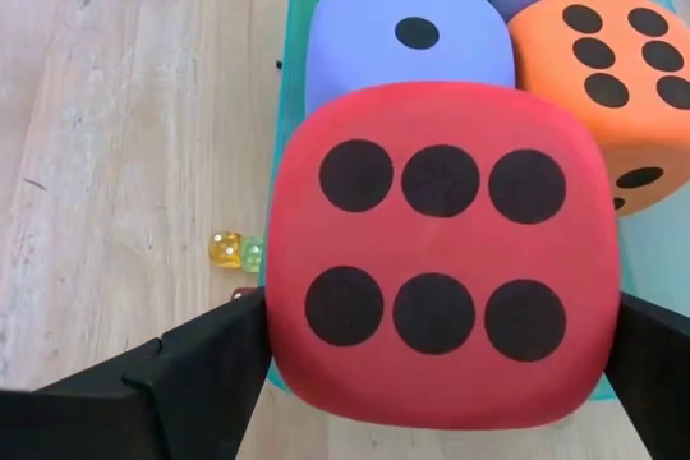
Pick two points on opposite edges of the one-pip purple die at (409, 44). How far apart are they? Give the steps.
Physical size: about 7.5 cm
Edges: (306, 58), (508, 32)
Size in pixels = sqrt((508 - 306)^2 + (58 - 32)^2) = 204 px
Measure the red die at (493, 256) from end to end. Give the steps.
Physical size: about 7.5 cm
Edges: (267, 256), (616, 256)
Size in pixels = 616 - 267 = 349 px
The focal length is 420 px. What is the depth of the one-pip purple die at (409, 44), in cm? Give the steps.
Distance from the camera = focal length * physical size / size in pixels = 420 * 7.5 / 204 = 15.4 cm
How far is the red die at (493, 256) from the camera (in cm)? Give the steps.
Distance from the camera = focal length * physical size / size in pixels = 420 * 7.5 / 349 = 9.0 cm
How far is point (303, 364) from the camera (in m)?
0.090
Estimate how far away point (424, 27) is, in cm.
15.2
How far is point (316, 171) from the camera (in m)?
0.092
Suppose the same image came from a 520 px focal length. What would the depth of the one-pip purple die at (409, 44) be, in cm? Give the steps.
Distance from the camera = focal length * physical size / size in pixels = 520 * 7.5 / 204 = 19.1 cm
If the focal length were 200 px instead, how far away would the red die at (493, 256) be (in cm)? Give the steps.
Distance from the camera = focal length * physical size / size in pixels = 200 * 7.5 / 349 = 4.3 cm
